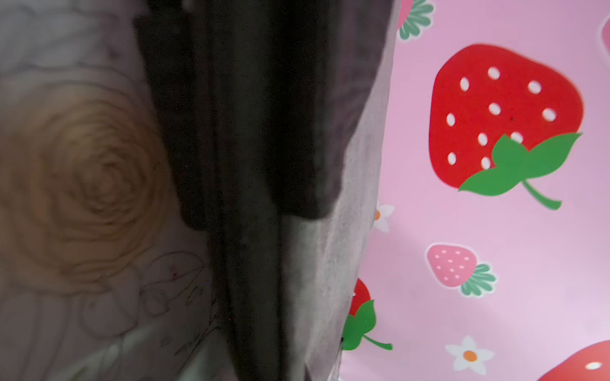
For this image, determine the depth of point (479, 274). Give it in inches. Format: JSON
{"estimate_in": 17.5}
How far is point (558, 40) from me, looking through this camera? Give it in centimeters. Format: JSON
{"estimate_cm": 37.6}
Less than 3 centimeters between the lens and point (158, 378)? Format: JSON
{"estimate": false}
